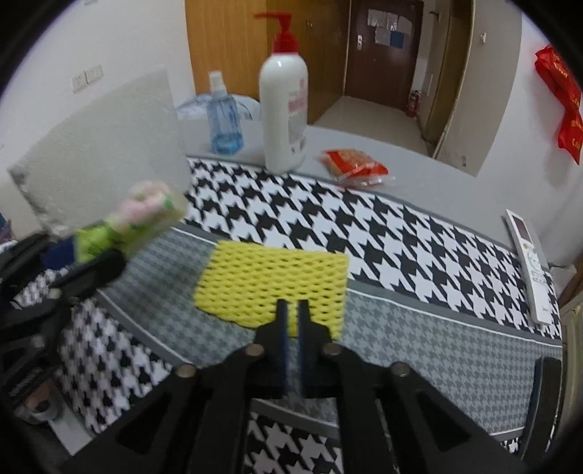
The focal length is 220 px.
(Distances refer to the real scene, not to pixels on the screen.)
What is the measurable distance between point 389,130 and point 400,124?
37.5cm

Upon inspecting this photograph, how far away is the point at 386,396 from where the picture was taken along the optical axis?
61 mm

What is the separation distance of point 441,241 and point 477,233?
77 millimetres

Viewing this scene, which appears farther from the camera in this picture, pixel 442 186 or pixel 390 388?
pixel 442 186

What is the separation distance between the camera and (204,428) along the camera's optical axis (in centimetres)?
4.2

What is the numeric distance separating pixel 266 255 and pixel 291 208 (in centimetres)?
7.4

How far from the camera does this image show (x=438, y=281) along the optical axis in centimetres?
17.7

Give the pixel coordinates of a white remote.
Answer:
(530, 265)

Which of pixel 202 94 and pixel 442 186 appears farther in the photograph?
pixel 202 94

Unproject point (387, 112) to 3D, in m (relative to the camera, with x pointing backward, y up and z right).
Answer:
(-2.532, 1.916, 1.355)

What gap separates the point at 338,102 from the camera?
265.7 cm

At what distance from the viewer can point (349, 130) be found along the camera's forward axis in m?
2.021

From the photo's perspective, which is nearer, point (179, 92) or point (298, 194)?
point (298, 194)

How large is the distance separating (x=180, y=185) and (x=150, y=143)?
0.071 meters

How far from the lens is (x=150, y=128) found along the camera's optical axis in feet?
0.517

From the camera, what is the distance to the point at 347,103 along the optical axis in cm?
265.7

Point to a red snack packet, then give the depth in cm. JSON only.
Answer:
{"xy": [355, 164], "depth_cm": 24.4}

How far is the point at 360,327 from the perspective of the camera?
0.157m

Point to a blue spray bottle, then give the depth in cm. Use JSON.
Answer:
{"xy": [224, 116], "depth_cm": 26.3}

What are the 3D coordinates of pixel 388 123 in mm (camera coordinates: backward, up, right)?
(-2256, 1531, 1196)

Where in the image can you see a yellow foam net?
(271, 280)
